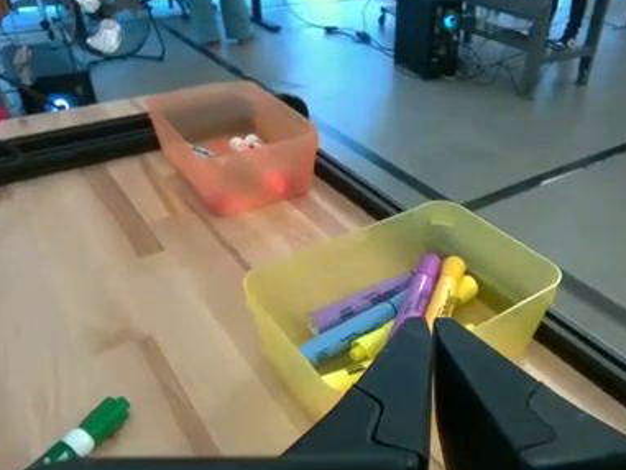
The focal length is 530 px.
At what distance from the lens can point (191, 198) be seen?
0.568 meters

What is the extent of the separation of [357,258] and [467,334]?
1.007 feet

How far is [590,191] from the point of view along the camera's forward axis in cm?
218.5

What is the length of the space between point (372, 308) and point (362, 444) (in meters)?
0.334

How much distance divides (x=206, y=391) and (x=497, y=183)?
211.6cm

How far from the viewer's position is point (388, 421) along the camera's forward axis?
0.210 feet

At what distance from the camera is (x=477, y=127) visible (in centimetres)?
275.9

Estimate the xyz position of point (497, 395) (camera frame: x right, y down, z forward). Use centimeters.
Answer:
(2.5, 2.2, 6.9)

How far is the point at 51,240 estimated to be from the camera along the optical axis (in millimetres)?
509

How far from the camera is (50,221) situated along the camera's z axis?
0.538m

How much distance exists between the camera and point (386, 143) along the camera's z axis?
260.4 centimetres

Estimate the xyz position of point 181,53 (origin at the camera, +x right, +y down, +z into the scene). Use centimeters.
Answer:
(-86.8, -122.6, 382.9)

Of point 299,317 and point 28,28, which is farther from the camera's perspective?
point 28,28

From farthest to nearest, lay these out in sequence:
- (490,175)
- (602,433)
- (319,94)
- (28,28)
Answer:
(28,28), (319,94), (490,175), (602,433)

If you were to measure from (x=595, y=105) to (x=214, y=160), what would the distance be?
3131 mm

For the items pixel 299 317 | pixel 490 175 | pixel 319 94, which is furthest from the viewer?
pixel 319 94

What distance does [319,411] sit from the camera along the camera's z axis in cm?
30.9

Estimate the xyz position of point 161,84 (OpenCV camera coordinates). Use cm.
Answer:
(-85.7, -86.8, 328.9)

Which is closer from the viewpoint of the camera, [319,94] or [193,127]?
[193,127]

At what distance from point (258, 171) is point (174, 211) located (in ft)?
0.306

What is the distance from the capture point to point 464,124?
2.782 meters

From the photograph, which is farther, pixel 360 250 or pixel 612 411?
pixel 360 250
